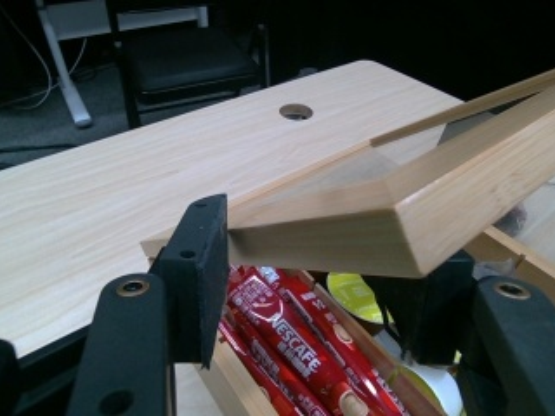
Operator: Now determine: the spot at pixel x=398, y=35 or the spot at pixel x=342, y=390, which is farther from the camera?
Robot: The spot at pixel x=398, y=35.
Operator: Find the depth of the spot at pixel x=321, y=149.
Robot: ~19.2 inches.
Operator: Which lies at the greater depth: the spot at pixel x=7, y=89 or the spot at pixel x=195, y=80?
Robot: The spot at pixel x=7, y=89.
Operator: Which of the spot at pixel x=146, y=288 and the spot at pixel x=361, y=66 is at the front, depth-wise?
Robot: The spot at pixel x=146, y=288.
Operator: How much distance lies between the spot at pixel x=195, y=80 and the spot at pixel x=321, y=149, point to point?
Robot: ~29.4 inches.
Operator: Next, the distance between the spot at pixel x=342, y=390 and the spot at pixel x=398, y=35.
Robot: ~52.8 inches.
